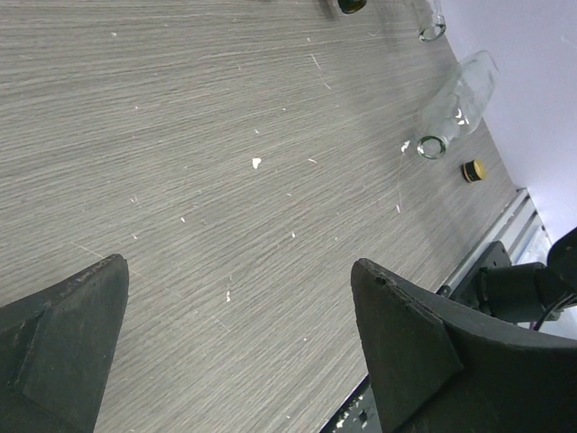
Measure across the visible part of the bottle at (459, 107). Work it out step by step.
Physical size ~ 6.1 cm
Edges: (438, 91), (479, 122)
Size in pixels = sqrt((479 - 438)**2 + (122 - 91)**2) = 51 px
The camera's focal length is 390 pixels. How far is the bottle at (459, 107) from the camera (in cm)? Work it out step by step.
Depth = focal length * physical size / size in pixels = 390 * 6.1 / 51 = 46.6 cm
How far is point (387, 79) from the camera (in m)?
0.465
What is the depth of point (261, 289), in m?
0.273
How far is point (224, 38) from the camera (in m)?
0.318
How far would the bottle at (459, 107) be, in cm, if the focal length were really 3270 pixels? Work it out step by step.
Depth = focal length * physical size / size in pixels = 3270 * 6.1 / 51 = 391.1 cm
